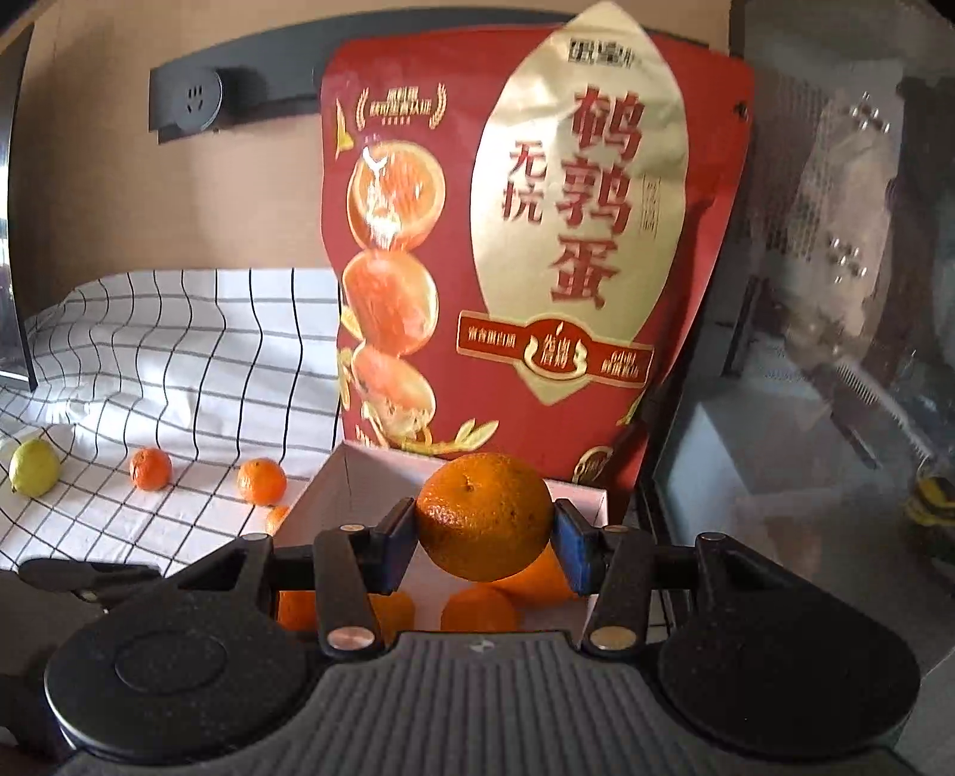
Determine whether the little orange at (485,507) is narrower than 20 millimeters. Reply YES or NO. Answer: NO.
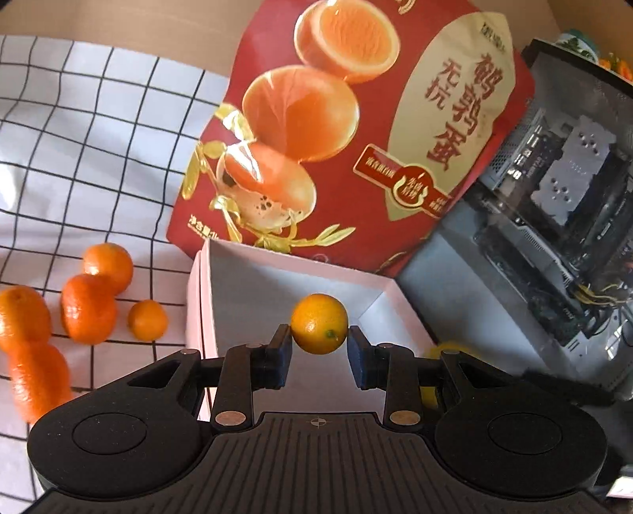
Determine whether the orange at (319,318) is narrower than 10 millimeters. Reply YES or NO. Answer: NO.
